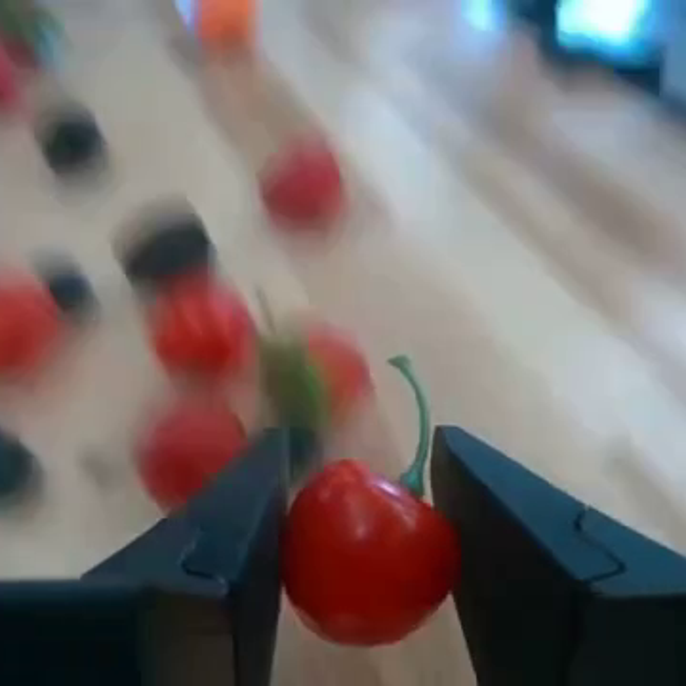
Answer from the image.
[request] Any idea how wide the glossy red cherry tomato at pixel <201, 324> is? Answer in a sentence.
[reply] Side to side, the width of the glossy red cherry tomato at pixel <201, 324> is about 0.025 m.
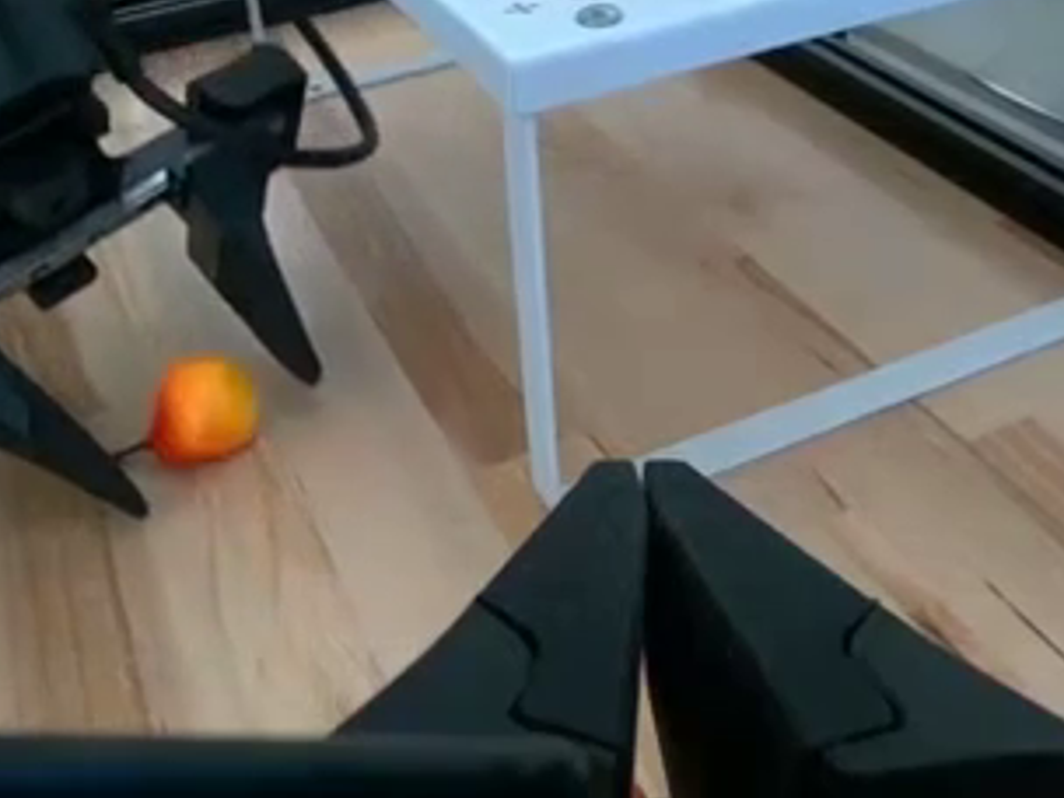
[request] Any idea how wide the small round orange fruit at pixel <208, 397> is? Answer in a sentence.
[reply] Side to side, the width of the small round orange fruit at pixel <208, 397> is about 0.029 m.
